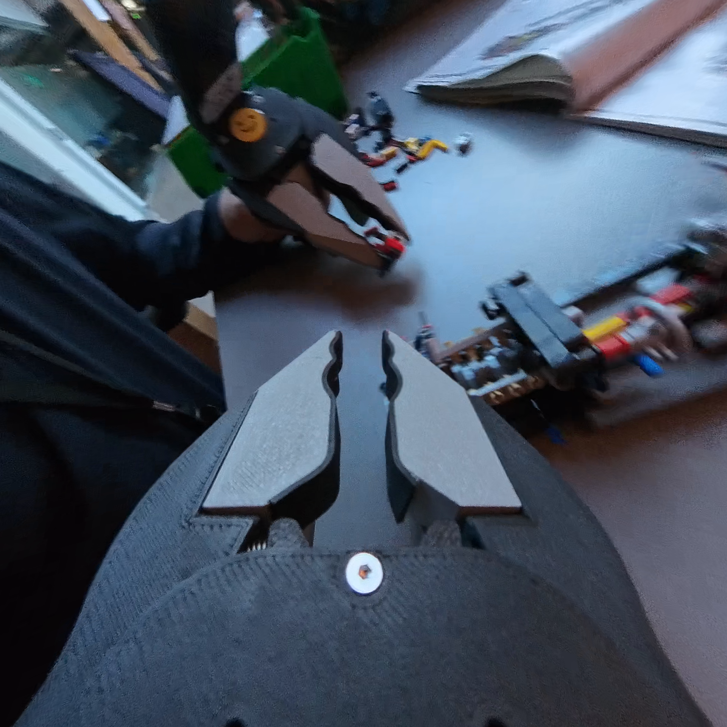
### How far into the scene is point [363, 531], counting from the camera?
Maybe 16.5 centimetres.

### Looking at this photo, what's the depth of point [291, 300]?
About 30.4 centimetres from the camera.

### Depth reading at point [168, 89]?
It's about 187.5 centimetres away.

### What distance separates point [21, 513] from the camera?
Point [21, 513] sits about 17.2 centimetres away.

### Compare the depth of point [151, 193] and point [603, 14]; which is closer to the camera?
Point [603, 14], I think.

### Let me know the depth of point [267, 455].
Roughly 7.5 centimetres.

